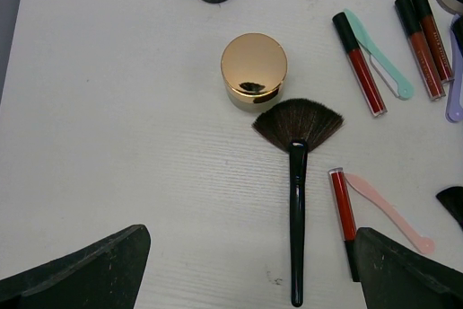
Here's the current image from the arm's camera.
Input: A hand sweeping in sideways from the right side of the frame would come level with which one first, the red lip gloss tube or the gold-lidded compact?
(A) the red lip gloss tube (B) the gold-lidded compact
Output: (A) the red lip gloss tube
Input: Suppose a robot drags the red lip gloss tube a little to the right. Relative to the image, is that away from the centre or toward the centre?
(A) away from the centre (B) toward the centre
Output: (A) away from the centre
Input: Gust hitting the angled brush located at (453, 202) on its centre-facing side: would it move left or right in the photo?
(A) right (B) left
Output: (A) right
Input: Which of the two gets the larger horizontal pixel coordinate, the gold-lidded compact or the angled brush located at (453, 202)?
(A) the gold-lidded compact (B) the angled brush
Output: (B) the angled brush
